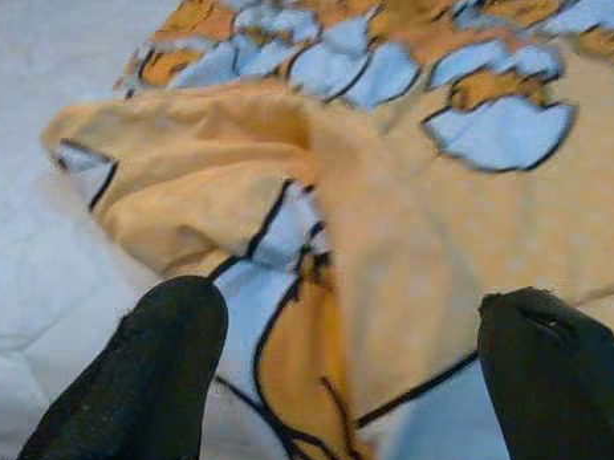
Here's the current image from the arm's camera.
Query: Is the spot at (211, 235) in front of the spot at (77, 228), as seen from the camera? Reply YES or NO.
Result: YES
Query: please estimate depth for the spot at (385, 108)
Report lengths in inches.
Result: around 20.9 inches
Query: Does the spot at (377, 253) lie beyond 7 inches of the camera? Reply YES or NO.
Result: YES
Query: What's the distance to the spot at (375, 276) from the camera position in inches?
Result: around 12.3 inches
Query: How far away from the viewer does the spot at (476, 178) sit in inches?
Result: around 17.0 inches
